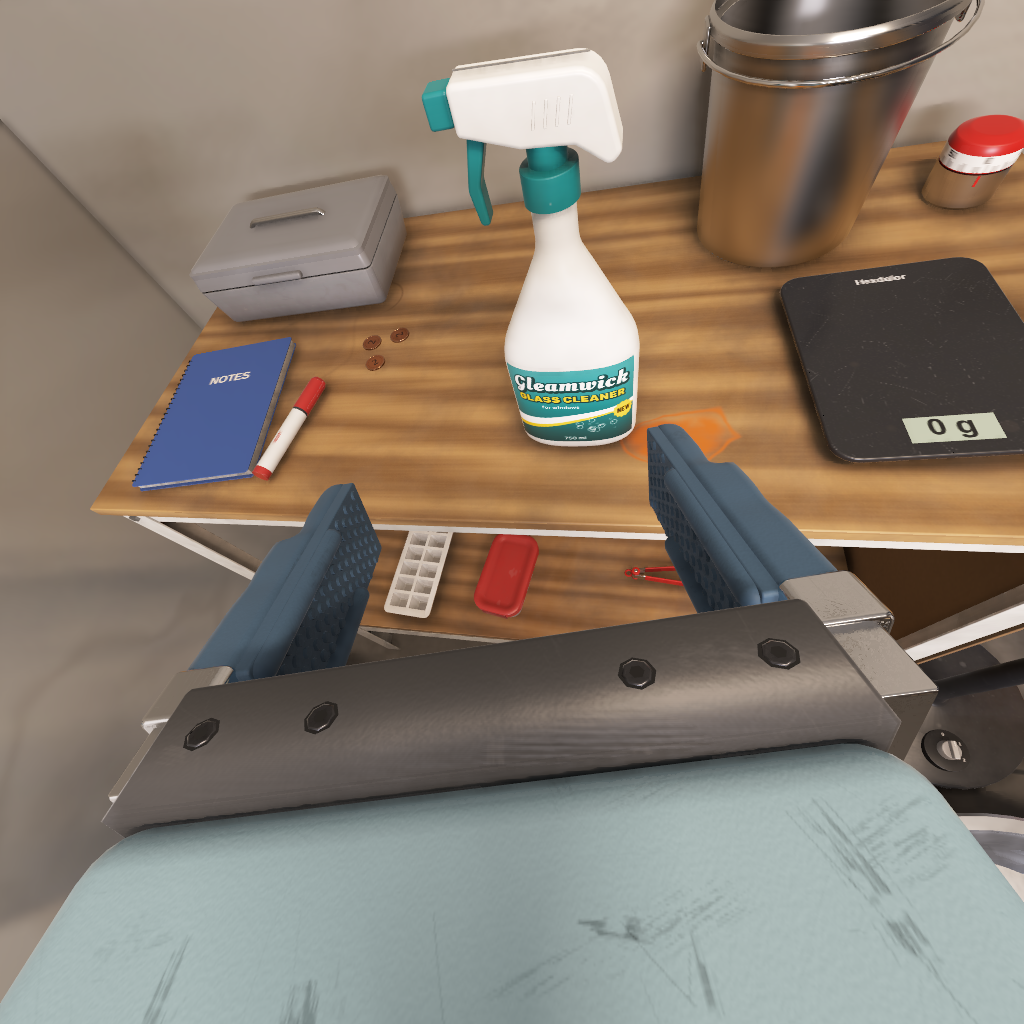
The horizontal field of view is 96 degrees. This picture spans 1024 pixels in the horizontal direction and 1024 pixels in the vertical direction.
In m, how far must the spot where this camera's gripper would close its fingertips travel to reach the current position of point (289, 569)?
0.070

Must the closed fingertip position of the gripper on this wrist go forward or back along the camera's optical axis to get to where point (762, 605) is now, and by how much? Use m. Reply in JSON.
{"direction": "back", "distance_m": 0.089}

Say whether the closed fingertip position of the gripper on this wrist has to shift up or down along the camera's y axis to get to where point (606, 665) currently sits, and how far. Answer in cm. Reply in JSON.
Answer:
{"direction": "down", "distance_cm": 2.7}

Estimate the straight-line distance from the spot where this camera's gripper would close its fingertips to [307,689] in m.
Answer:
0.096

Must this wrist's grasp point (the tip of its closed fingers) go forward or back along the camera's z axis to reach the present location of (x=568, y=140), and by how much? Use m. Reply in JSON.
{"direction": "forward", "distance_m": 0.077}

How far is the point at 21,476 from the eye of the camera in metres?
0.697

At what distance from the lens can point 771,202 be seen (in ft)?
1.430

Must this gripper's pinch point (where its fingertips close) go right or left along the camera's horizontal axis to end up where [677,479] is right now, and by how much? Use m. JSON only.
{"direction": "right", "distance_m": 0.044}

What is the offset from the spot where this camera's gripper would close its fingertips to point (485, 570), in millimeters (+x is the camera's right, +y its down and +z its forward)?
(-50, 123, 758)

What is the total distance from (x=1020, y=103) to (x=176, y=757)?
89.8 centimetres

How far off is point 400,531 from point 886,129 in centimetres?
97.6

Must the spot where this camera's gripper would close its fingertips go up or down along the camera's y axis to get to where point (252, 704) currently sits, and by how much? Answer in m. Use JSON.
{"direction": "down", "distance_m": 0.035}

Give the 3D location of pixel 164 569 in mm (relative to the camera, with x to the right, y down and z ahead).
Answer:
(-698, 116, 918)

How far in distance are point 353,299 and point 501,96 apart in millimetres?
439

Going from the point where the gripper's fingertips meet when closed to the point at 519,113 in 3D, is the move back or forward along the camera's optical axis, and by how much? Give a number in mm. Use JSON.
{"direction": "forward", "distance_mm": 70}

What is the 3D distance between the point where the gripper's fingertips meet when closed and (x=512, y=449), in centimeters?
29.8

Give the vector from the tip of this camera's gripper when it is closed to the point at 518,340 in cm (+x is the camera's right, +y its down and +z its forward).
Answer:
(0.7, -12.1, 18.6)

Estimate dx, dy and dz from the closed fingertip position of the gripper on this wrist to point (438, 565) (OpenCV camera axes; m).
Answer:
(-0.155, 0.121, 0.825)

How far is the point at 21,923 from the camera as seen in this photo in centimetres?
71.0

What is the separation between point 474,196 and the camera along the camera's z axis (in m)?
0.264
